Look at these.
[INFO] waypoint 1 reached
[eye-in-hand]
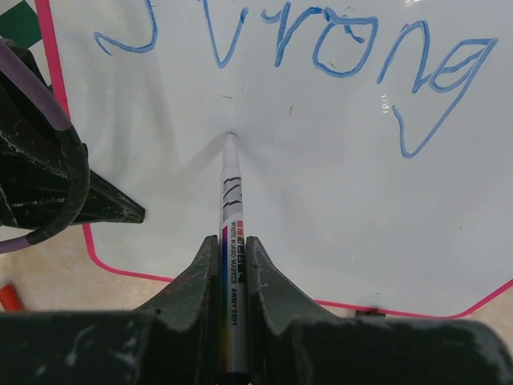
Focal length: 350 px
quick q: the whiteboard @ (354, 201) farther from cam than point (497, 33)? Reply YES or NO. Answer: YES
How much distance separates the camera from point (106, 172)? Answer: 21.6 cm
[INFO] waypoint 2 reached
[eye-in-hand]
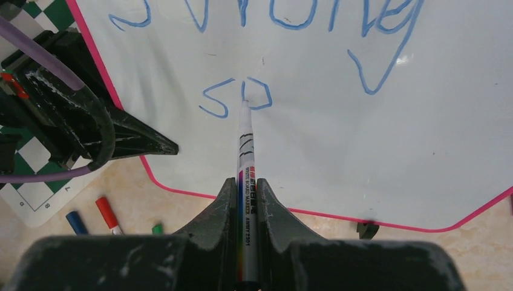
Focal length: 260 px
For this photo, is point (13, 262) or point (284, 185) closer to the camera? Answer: Point (284, 185)
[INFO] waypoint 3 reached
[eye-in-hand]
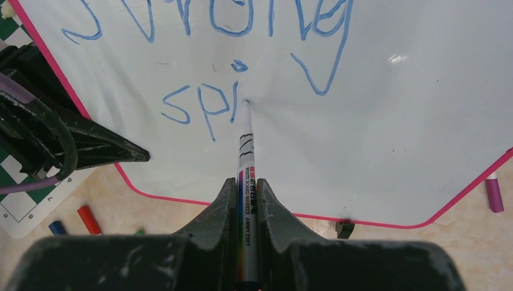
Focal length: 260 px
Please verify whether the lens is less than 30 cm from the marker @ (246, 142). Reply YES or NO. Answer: YES
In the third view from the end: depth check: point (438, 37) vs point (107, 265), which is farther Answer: Point (107, 265)
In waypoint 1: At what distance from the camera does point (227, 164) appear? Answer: 17.3 cm
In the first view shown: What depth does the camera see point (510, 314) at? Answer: 38.4 cm
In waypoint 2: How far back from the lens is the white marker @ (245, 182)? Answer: 12.8 cm
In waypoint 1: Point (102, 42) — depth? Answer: 15.8 cm
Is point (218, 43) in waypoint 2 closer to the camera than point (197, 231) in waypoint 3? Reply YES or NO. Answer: NO
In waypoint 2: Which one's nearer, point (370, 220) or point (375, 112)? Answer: Point (375, 112)
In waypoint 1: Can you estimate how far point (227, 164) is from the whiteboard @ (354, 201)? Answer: 9.7 cm
